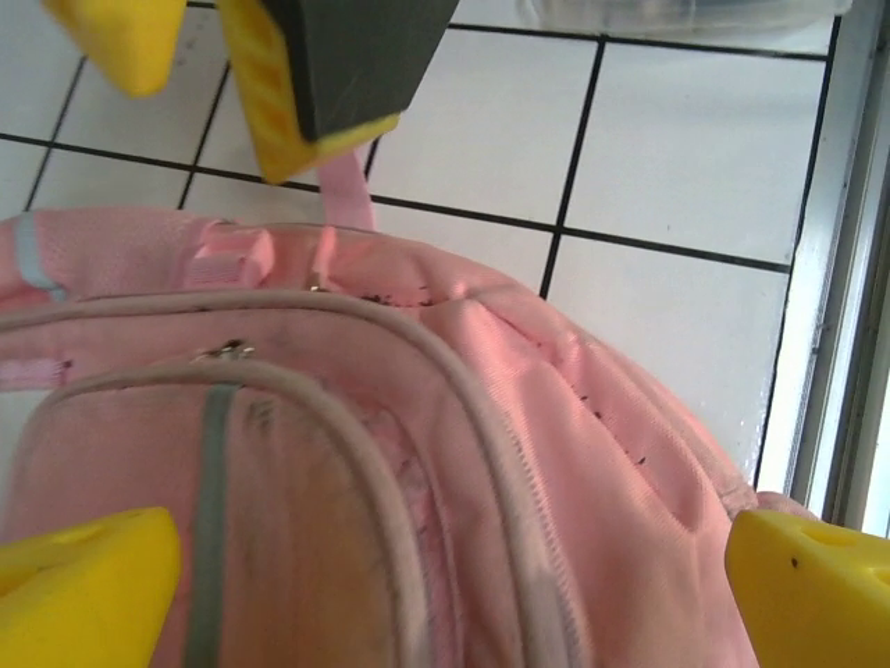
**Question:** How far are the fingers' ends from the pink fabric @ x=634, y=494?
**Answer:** around 5.3 centimeters

